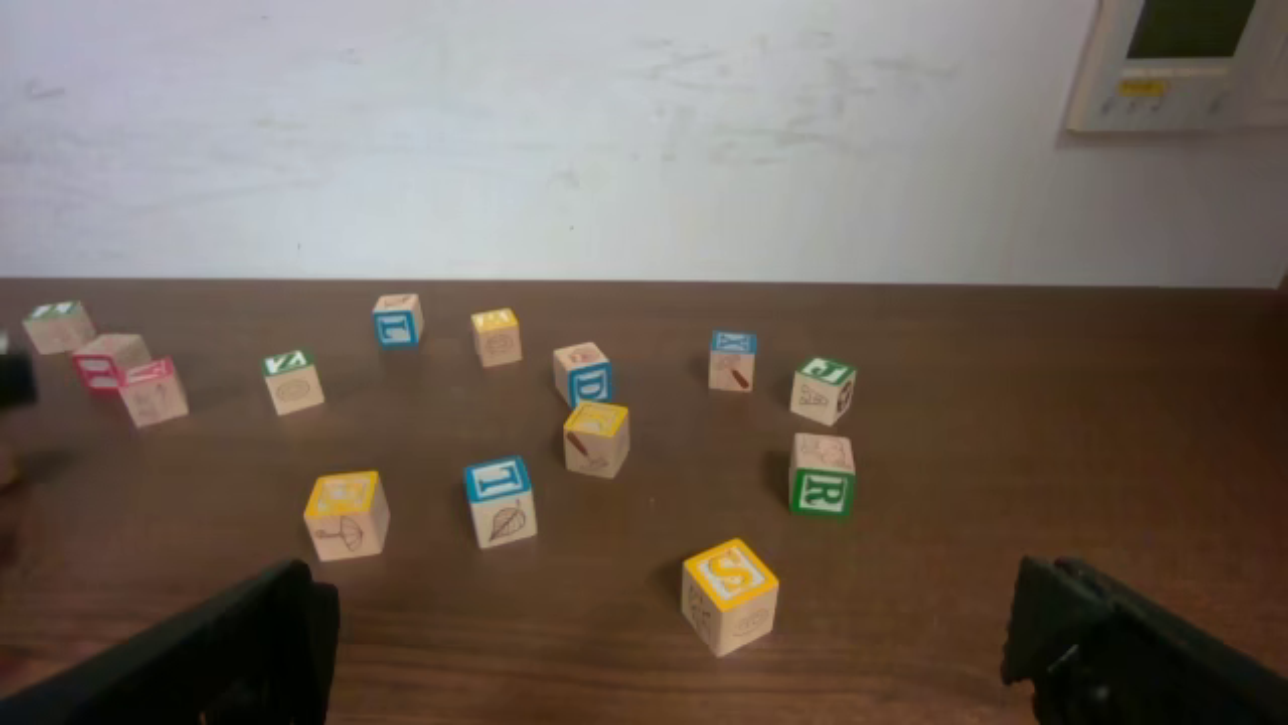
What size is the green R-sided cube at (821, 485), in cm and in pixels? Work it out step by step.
Real size ≈ 4.1 cm
Edges: (820, 515), (825, 436)
Size in pixels = √((825 − 820)² + (515 − 436)²) = 79 px
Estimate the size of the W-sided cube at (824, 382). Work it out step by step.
Real size ≈ 3.9 cm
Edges: (815, 419), (830, 361)
Size in pixels = √((830 − 815)² + (419 − 361)²) = 60 px
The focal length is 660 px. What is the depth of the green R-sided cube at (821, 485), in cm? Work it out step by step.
Distance = focal length × real size / size in pixels = 660 × 4.1 / 79 = 34.3 cm
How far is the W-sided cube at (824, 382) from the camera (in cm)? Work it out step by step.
Distance = focal length × real size / size in pixels = 660 × 3.9 / 60 = 42.9 cm
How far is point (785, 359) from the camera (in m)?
0.492
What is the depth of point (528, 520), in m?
0.329
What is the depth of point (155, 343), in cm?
52.5
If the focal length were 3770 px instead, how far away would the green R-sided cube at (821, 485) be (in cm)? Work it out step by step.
Distance = focal length × real size / size in pixels = 3770 × 4.1 / 79 = 195.7 cm
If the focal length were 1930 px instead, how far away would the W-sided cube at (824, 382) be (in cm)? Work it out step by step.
Distance = focal length × real size / size in pixels = 1930 × 3.9 / 60 = 125.5 cm
